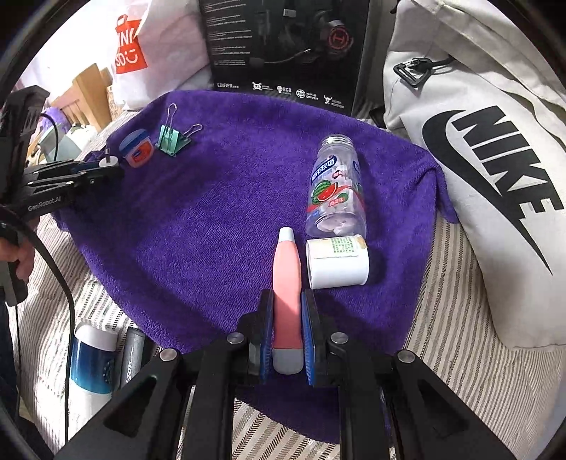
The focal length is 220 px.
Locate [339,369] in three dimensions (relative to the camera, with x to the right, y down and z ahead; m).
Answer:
(0.018, 0.045, 0.065)

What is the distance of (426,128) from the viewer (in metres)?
0.13

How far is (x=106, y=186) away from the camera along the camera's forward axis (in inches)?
6.75

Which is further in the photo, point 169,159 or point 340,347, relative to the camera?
point 169,159

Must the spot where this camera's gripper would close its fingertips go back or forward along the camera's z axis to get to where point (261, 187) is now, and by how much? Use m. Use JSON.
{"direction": "forward", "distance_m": 0.038}

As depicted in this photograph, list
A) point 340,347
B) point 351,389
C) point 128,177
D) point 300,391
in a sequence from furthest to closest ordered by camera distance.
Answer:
point 128,177
point 300,391
point 340,347
point 351,389

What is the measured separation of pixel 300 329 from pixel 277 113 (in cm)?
18.5

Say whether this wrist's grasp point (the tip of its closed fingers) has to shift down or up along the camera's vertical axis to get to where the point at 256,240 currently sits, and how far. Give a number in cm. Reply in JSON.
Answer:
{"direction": "up", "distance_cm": 3.7}

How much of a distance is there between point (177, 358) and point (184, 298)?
73 mm

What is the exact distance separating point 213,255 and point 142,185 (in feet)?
0.39

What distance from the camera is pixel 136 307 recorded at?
92 mm

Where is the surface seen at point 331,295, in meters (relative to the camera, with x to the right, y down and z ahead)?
(0.027, 0.033, 0.128)

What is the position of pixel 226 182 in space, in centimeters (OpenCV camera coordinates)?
(-5.0, -4.8, 17.0)

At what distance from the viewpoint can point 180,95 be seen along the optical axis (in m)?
0.21

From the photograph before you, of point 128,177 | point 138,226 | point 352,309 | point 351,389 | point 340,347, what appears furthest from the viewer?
point 128,177

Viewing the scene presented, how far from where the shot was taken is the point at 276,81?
217mm

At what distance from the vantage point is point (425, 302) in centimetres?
12.7

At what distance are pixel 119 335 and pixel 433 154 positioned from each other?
0.28m

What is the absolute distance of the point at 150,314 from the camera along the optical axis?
0.09 m

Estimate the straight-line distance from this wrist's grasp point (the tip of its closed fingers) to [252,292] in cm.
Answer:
2.3

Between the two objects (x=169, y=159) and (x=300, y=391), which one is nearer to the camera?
(x=300, y=391)

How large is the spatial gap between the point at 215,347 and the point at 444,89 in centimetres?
22.2

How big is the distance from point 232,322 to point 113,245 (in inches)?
5.03

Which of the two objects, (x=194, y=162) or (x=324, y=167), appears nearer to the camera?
(x=324, y=167)

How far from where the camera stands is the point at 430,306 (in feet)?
0.41

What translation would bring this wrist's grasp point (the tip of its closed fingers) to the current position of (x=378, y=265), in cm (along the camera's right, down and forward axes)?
(5.9, -2.0, 0.6)

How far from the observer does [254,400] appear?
8.4 centimetres
